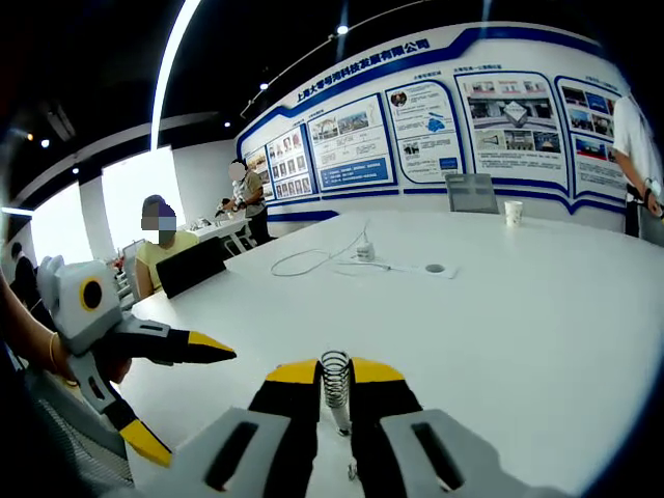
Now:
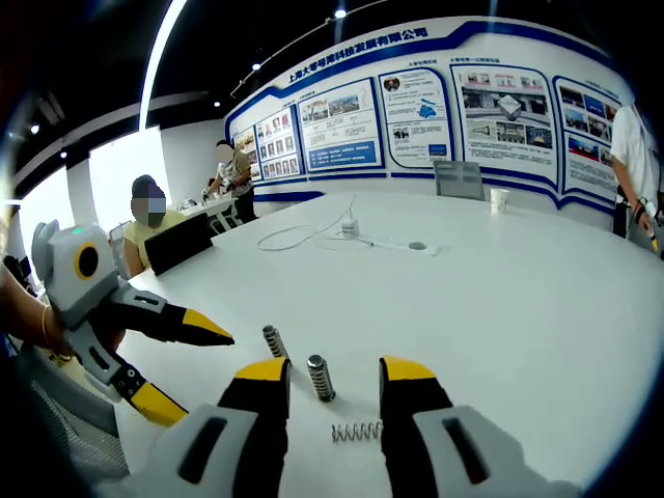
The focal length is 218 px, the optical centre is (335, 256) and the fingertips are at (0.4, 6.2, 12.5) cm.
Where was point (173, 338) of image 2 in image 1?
[180, 360]
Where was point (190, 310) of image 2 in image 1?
[195, 333]
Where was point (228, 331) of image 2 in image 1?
[231, 347]
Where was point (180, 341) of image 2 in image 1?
[187, 362]
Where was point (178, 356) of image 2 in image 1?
[189, 381]
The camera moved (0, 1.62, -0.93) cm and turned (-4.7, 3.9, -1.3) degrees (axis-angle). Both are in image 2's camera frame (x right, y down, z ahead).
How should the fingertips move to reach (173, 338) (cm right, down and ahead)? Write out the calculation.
In image 1: (180, 360)
Lens distortion: too large to triangulate
Depth by eye ≈ 13.4 cm
Right of the camera ≈ -13.4 cm
Down from the camera ≈ 6.8 cm
From the fingertips = (right, down, depth) − fingertips = (-13.4, 6.8, 13.4) − (0.4, 6.2, 12.5) = (-13.8, 0.6, 0.9) cm
Would closing now pinch that exact spot? no
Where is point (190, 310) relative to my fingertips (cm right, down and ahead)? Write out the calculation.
In image 1: (195, 333)
Lens distortion: too large to triangulate
Depth by eye ≈ 15.5 cm
Right of the camera ≈ -12.6 cm
Down from the camera ≈ 4.7 cm
From the fingertips = (right, down, depth) − fingertips = (-12.6, 4.7, 15.5) − (0.4, 6.2, 12.5) = (-13.0, -1.5, 3.0) cm
Would closing now pinch that exact spot? no
